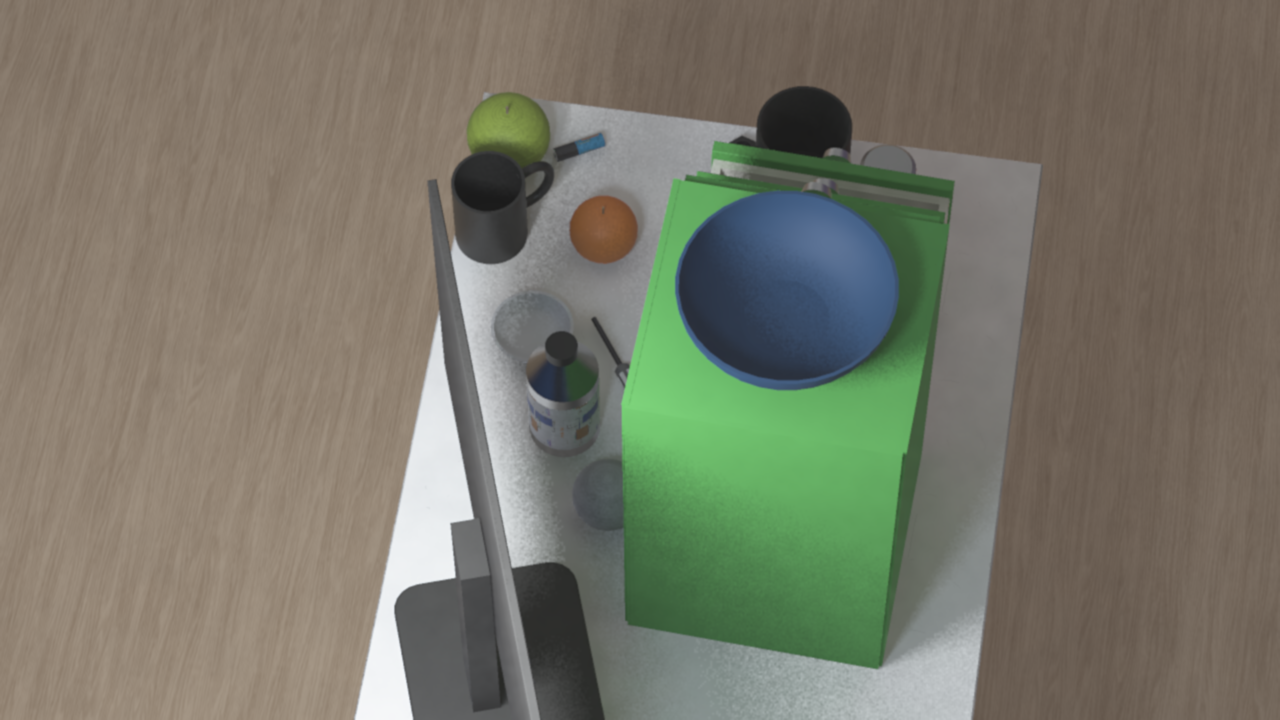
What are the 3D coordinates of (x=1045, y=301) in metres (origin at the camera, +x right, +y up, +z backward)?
(0.464, 0.067, -4.646)

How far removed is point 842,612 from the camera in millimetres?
3598

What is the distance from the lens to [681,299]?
334.6 centimetres

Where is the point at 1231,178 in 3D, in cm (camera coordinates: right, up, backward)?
(68.8, 21.1, -472.6)

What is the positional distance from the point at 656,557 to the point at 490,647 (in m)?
0.167

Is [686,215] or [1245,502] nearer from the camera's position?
[686,215]

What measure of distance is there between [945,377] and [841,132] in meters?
0.258

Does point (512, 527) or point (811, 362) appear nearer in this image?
point (811, 362)

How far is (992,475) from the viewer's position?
12.409ft

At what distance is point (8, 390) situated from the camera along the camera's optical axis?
4594 millimetres

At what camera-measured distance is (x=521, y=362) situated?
3843 mm

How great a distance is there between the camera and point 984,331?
3.858m

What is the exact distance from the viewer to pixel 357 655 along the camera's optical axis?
14.537 feet

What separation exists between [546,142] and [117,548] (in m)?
0.870

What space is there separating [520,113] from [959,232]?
17.23 inches

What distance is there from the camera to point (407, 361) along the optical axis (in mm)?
4611

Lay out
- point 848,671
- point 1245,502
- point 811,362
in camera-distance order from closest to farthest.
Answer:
point 811,362
point 848,671
point 1245,502
